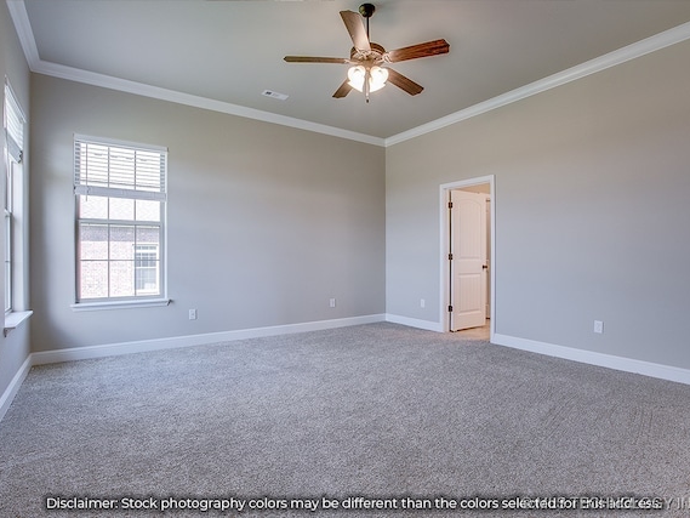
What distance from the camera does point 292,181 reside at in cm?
521

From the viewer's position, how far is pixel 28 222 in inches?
142

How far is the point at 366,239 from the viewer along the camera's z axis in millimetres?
5919

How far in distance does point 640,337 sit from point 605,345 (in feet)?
1.01

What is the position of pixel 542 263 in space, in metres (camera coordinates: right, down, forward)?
(2.20, 0.05, 4.04)

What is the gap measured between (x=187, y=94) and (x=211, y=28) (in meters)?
1.49

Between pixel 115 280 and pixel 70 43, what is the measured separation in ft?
7.48

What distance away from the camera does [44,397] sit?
286 centimetres

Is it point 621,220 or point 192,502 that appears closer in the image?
point 192,502

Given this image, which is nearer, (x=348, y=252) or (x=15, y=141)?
(x=15, y=141)

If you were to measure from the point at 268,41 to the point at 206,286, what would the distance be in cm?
280

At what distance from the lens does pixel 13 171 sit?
10.9 feet

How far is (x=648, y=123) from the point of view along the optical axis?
322cm

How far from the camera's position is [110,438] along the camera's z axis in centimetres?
222

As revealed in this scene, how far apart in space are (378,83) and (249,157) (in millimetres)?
2369

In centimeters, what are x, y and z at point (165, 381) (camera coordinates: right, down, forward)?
(-154, 105, 321)

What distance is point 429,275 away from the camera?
540cm

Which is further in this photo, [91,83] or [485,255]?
[485,255]

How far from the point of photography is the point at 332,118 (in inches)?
200

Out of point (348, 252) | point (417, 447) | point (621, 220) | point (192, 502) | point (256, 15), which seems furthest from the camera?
point (348, 252)

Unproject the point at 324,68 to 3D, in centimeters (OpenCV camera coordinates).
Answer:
(-20, -190, 370)

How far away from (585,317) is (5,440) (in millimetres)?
4665

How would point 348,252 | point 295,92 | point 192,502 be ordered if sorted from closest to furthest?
1. point 192,502
2. point 295,92
3. point 348,252
